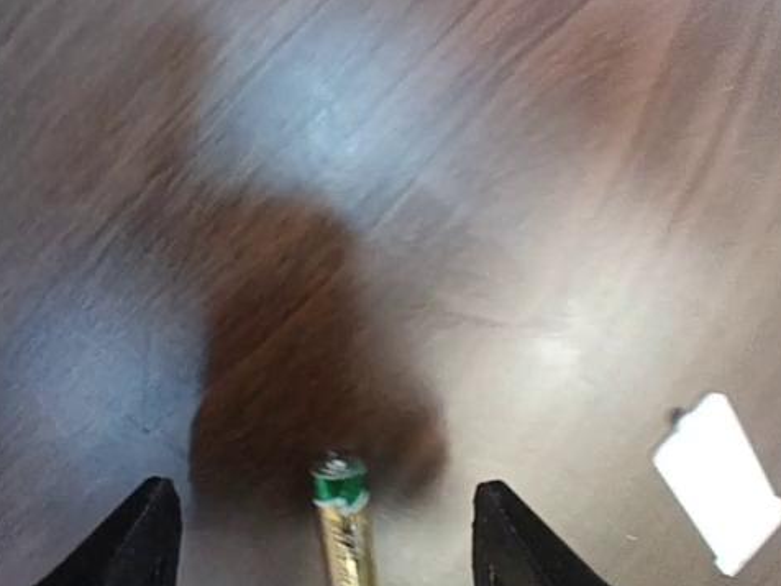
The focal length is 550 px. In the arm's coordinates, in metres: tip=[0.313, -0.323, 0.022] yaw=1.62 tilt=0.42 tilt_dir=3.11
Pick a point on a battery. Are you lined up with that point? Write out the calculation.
Battery: pixel (342, 542)
Going straight down, the gripper lands at: (322, 484)
Offset right in the picture ≈ 0.004 m
Offset up in the picture ≈ -0.017 m
Picture right, in the arm's axes = (cos(yaw), sin(yaw)) = (cos(1.62), sin(1.62)) = (-0.049, 0.999)
Picture up, in the arm's axes = (-sin(yaw), cos(yaw)) = (-0.999, -0.049)
Move = offset right × picture right + offset up × picture up = 0.004 × (-0.049, 0.999) + (-0.017) × (-0.999, -0.049) = (0.017, 0.005) m
New position = tip + move = (0.313, -0.323) + (0.017, 0.005) = (0.330, -0.318) m
Length of the move = √(0.017² + 0.005²) = 0.018 m
Lined up (within 0.02 m)? 0.018 < 0.02, so yes
